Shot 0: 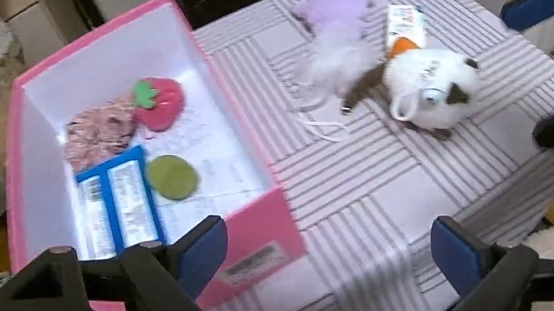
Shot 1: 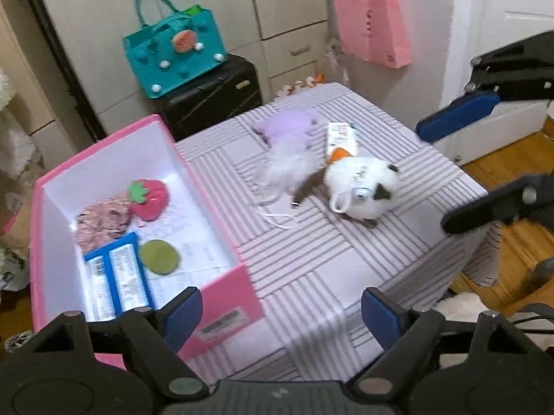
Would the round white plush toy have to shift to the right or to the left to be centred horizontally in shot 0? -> Left.
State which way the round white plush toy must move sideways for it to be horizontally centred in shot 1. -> Left.
